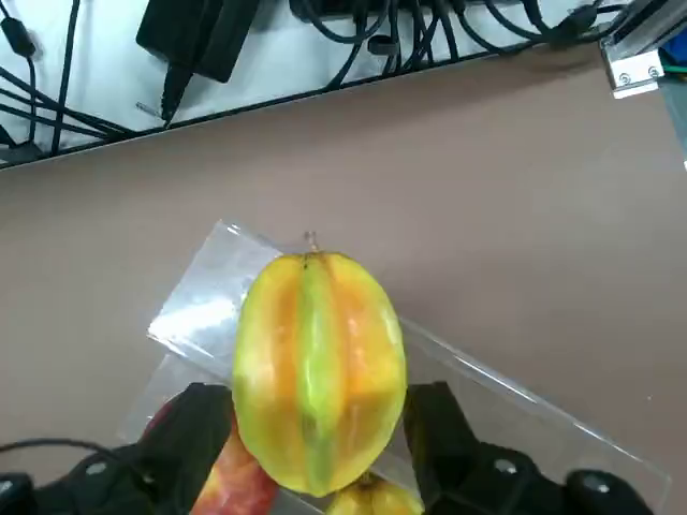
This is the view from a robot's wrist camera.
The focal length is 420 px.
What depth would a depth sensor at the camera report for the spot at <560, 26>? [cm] 38.3
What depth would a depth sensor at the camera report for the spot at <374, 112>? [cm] 38.5
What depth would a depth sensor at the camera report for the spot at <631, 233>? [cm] 39.1
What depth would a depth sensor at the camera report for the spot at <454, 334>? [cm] 37.4
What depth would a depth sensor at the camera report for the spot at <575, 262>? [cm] 38.5
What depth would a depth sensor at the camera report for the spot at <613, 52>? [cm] 39.7
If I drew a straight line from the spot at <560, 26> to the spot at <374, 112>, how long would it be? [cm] 19.1
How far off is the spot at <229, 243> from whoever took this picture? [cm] 22.4
